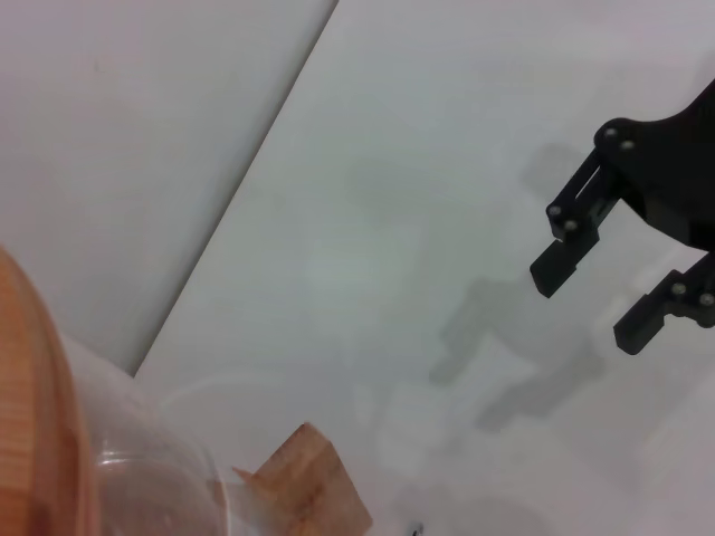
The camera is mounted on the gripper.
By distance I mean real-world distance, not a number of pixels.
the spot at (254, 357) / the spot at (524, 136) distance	24.2 cm
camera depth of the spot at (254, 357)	42.0 cm
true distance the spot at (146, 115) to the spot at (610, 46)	33.9 cm
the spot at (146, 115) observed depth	41.7 cm
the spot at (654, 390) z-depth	36.9 cm
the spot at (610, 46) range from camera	51.2 cm
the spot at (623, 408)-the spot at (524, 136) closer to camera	the spot at (623, 408)
